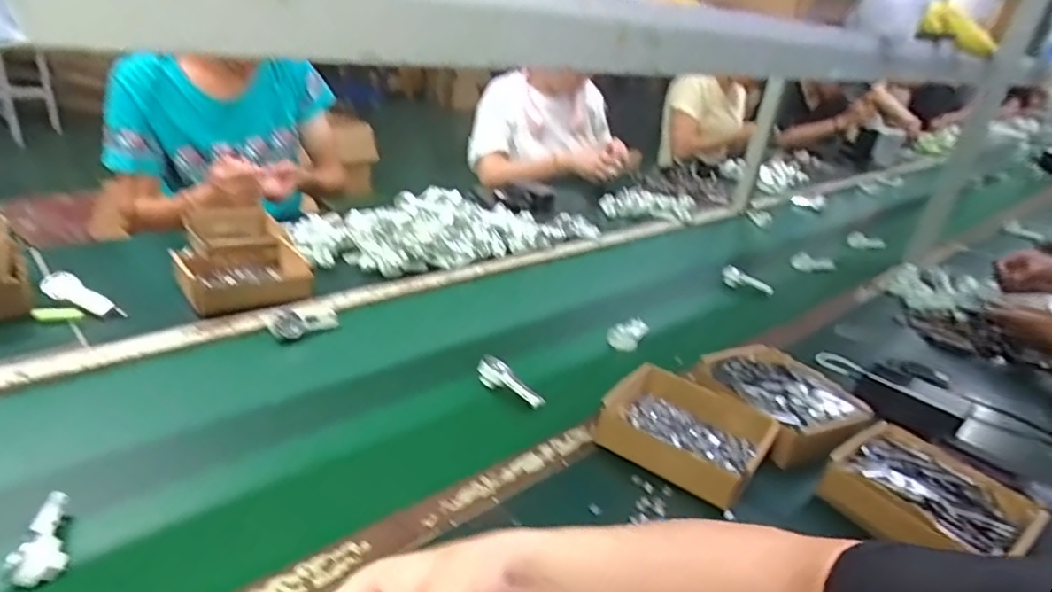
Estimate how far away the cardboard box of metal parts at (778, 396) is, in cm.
78.0
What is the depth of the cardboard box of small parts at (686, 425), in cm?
70.5
